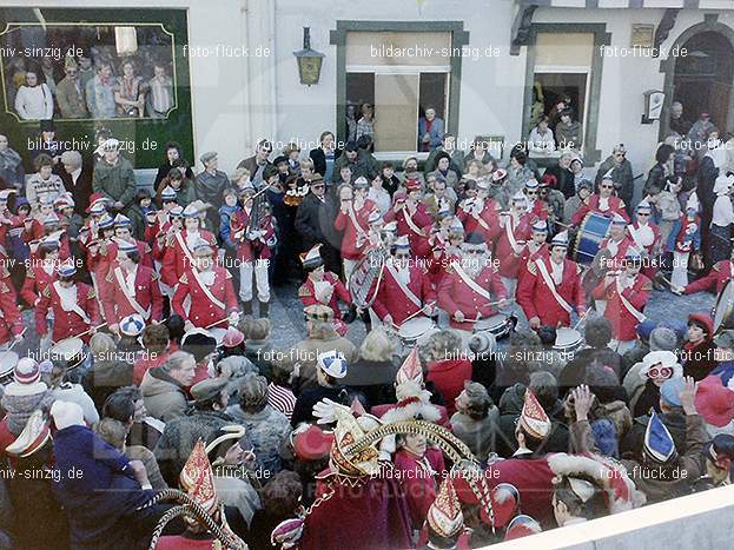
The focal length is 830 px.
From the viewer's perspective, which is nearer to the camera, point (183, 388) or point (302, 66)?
point (183, 388)

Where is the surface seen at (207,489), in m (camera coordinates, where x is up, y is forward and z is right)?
(-0.87, 3.39, -0.65)

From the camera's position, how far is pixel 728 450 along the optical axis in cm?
398

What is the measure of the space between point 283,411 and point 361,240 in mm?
2802

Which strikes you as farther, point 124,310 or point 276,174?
point 276,174

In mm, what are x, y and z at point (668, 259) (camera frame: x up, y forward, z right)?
(150, 8208, 2958)

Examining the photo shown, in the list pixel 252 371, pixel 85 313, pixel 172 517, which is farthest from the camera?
pixel 85 313

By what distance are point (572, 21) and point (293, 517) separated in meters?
6.16

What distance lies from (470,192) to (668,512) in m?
4.52

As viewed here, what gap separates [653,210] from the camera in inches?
313

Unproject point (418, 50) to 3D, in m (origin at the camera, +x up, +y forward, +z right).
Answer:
(2.11, 7.81, 0.49)

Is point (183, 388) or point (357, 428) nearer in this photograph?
point (357, 428)

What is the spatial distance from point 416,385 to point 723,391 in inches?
65.0

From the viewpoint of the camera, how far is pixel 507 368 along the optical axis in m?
4.98

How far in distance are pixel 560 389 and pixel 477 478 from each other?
122 centimetres

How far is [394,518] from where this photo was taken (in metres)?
3.85

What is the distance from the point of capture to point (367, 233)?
23.3 feet

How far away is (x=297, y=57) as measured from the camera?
24.7 ft

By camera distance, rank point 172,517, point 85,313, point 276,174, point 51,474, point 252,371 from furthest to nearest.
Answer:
point 276,174 → point 85,313 → point 252,371 → point 51,474 → point 172,517

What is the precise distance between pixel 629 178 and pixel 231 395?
5.50 meters

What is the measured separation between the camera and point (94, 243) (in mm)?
6308

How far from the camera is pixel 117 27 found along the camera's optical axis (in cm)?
738

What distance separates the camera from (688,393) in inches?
175
